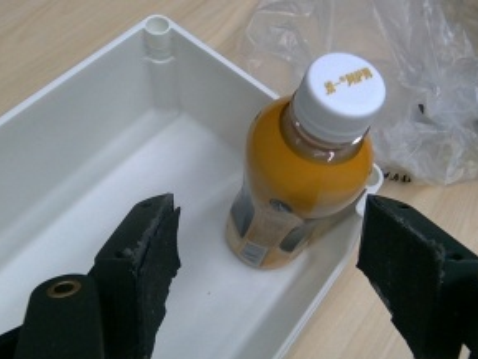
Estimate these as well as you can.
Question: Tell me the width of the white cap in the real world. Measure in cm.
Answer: Just about 2.8 cm.

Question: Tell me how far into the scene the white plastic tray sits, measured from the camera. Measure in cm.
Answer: Somewhere near 29.5 cm.

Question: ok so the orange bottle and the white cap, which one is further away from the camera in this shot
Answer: My answer is the orange bottle.

